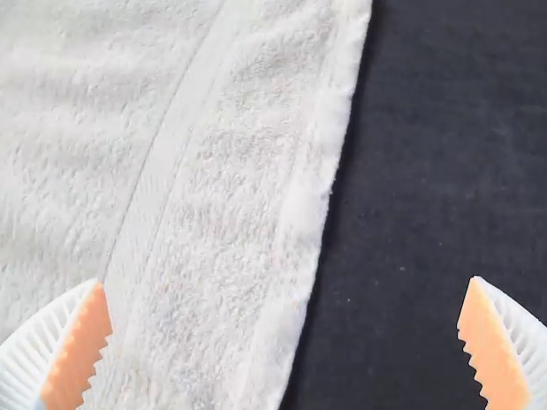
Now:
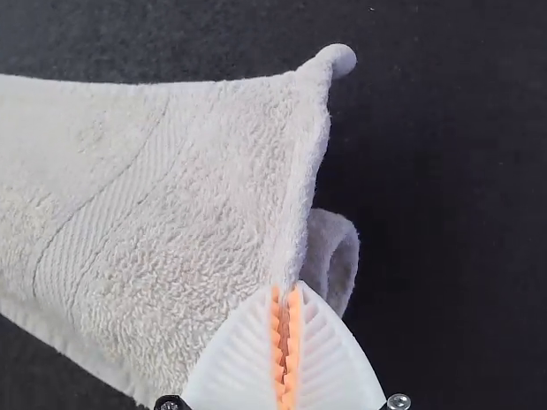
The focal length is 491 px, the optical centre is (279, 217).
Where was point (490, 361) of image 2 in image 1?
out of view
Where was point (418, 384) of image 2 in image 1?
out of view
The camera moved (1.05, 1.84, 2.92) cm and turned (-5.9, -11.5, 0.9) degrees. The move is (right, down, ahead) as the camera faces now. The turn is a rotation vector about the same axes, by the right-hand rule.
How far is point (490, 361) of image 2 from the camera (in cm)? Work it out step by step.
Same point in image 1: out of view, so can't triangulate
Estimated depth ≈ 14.2 cm
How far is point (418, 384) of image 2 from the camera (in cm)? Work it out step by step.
Same point in image 1: out of view, so can't triangulate
Estimated depth ≈ 14.6 cm
